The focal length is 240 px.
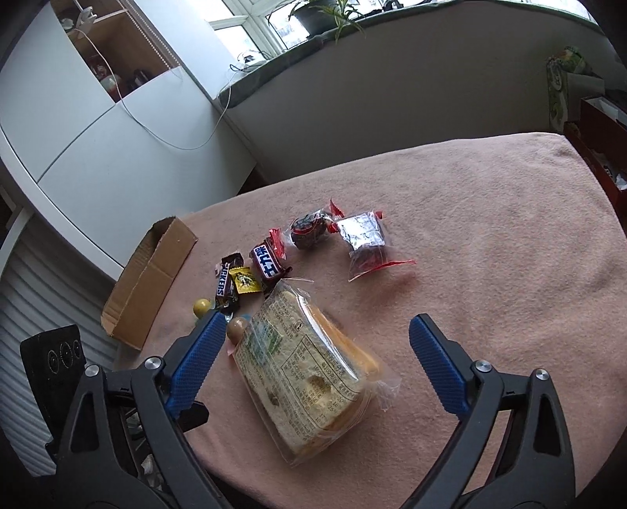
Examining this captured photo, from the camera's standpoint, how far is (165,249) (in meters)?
0.370

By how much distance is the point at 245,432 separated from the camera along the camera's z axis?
6.25 inches

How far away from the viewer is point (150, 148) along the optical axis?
520mm

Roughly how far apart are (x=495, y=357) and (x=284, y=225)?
0.901 feet

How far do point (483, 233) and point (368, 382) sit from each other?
15.4 cm

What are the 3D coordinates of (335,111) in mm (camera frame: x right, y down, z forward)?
(64, -419, 658)

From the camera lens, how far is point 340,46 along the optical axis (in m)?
0.483

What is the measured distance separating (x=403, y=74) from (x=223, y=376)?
0.755 m

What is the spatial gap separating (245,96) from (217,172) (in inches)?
11.09

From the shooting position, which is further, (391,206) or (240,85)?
(240,85)

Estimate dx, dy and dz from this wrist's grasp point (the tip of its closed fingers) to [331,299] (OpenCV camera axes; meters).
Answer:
(0.013, 0.009, 0.082)

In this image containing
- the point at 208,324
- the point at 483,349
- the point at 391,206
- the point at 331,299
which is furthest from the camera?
the point at 391,206

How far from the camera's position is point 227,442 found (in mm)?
157

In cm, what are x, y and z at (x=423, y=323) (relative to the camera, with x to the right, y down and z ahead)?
(4.9, 3.5, 9.8)

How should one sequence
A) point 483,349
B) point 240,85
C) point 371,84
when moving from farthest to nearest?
point 240,85, point 371,84, point 483,349

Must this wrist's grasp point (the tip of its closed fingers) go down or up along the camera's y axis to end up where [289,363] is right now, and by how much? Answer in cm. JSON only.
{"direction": "down", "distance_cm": 3.8}

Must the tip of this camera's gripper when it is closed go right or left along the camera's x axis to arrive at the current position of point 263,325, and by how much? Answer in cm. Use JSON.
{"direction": "left", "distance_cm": 4.0}

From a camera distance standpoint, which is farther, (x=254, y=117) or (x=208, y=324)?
(x=254, y=117)

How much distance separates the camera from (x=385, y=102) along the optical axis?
59.0cm

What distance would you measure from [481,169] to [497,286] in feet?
0.452

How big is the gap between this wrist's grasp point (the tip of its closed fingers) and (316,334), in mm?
15

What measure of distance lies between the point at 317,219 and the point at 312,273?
5.4cm

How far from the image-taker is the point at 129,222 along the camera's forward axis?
471 mm

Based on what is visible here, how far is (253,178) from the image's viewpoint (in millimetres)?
938

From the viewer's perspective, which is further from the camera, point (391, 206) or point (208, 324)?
point (391, 206)

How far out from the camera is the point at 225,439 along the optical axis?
16.0cm

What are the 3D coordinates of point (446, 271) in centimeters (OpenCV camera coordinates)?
(10.4, 1.9, 17.1)
